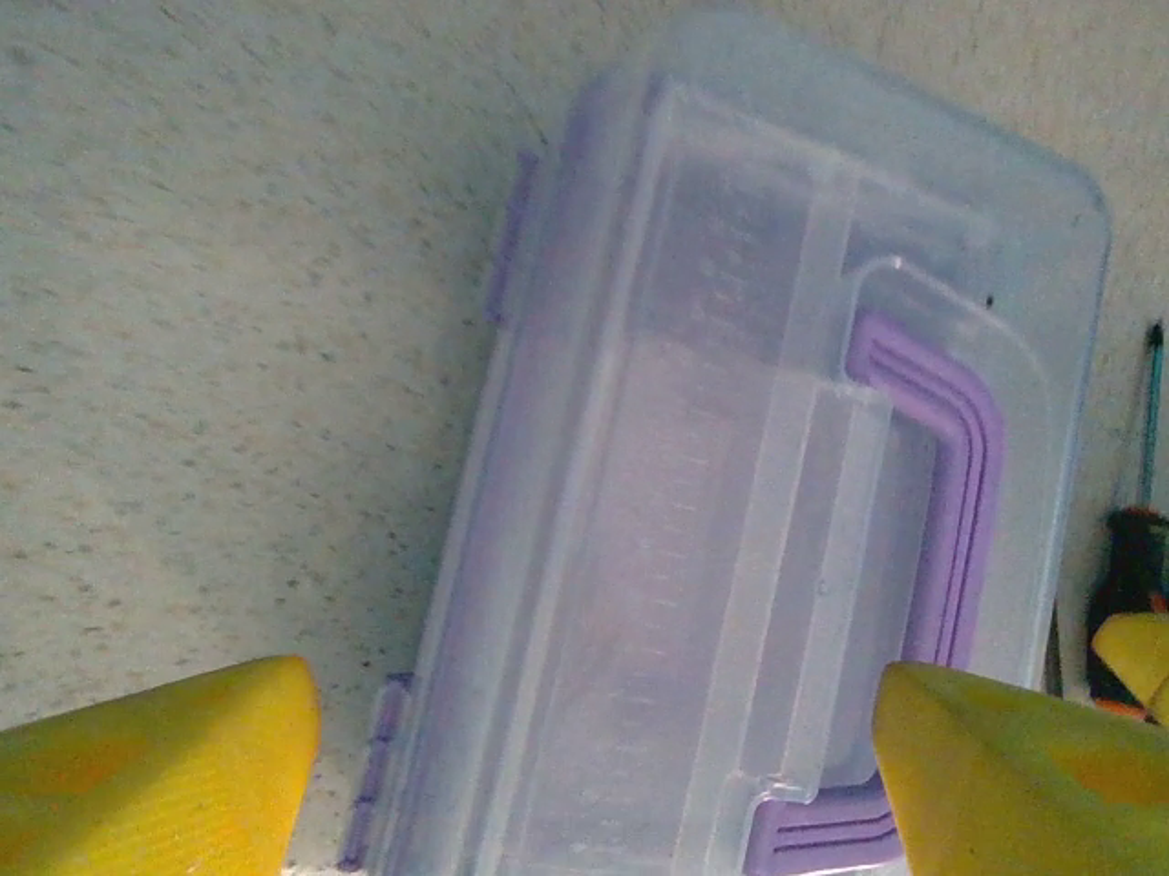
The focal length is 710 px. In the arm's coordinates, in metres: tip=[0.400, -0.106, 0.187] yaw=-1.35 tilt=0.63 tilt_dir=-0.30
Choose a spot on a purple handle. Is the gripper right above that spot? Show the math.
Purple handle: at (846, 829)
Spot straight below the gripper: (433, 561)
Gap right in the image ≈ 0.081 m
Gap up in the image ≈ -0.053 m
Image right, in the arm's axes = (cos(yaw), sin(yaw)) = (cos(-1.35), sin(-1.35)) = (0.219, -0.976)
Image up, in the arm's axes = (-sin(yaw), cos(yaw)) = (0.976, 0.219)
Move = gap right × image right + gap up × image up = 0.081 × (0.219, -0.976) + (-0.053) × (0.976, 0.219) = (-0.034, -0.091) m
Goal = tip + move = (0.400, -0.106) + (-0.034, -0.091) = (0.366, -0.197) m
Distance to move = √((-0.034)² + (-0.091)²) = 0.097 m
Lined up (within 0.02 m)? 0.097 ≥ 0.02, so no
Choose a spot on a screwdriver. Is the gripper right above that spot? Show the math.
Screwdriver: at (1135, 583)
Spot straight below the gripper: (433, 561)
Gap right in the image ≈ 0.326 m
Gap up in the image ≈ -0.020 m
Image right, in the arm's axes = (cos(yaw), sin(yaw)) = (cos(-1.35), sin(-1.35)) = (0.219, -0.976)
Image up, in the arm's axes = (-sin(yaw), cos(yaw)) = (0.976, 0.219)
Move = gap right × image right + gap up × image up = 0.326 × (0.219, -0.976) + (-0.020) × (0.976, 0.219) = (0.052, -0.323) m
Goal = tip + move = (0.400, -0.106) + (0.052, -0.323) = (0.452, -0.429) m
Distance to move = √(0.052² + (-0.323)²) = 0.327 m
Lined up (within 0.02 m)? 0.327 ≥ 0.02, so no
